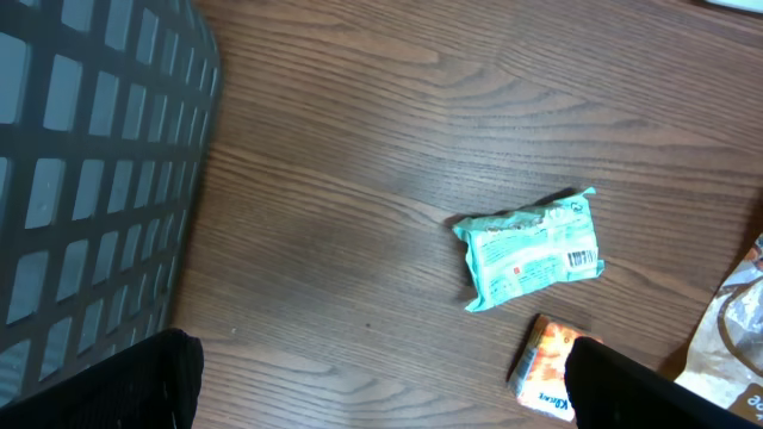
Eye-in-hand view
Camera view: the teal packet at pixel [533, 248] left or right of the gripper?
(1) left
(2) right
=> 2
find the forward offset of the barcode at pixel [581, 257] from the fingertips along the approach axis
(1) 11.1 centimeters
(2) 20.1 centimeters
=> 2
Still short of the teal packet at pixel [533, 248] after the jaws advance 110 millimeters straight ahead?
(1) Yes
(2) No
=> 1
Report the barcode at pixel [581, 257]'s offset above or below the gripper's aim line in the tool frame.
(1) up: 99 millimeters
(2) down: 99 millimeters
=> 2
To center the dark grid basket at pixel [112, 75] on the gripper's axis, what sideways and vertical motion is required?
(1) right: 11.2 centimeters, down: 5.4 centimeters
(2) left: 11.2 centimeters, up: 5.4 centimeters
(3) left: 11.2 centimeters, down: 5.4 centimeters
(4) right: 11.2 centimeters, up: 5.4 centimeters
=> 2
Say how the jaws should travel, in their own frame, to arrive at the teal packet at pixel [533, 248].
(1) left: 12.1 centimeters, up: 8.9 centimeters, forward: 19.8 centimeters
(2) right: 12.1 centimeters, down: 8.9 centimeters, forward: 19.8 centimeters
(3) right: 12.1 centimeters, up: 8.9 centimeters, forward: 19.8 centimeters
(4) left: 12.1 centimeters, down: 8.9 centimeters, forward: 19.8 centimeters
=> 2
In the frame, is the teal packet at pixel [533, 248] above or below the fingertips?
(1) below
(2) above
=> 2
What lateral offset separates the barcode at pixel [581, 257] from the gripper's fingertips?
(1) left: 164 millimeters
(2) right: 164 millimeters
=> 2
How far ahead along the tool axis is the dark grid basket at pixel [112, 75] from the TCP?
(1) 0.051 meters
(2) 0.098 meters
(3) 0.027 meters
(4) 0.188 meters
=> 2
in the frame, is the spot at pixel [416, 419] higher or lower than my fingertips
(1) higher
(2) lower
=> 2
